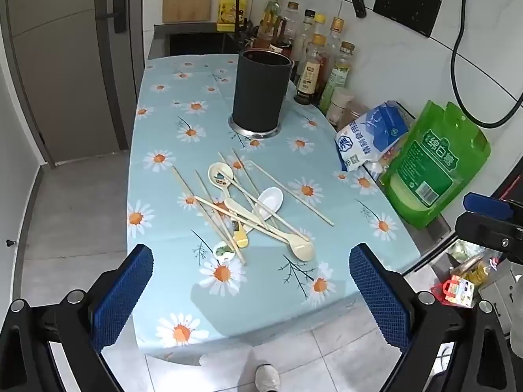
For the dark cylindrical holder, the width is 98 millimetres.
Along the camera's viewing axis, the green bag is 323 millimetres out.
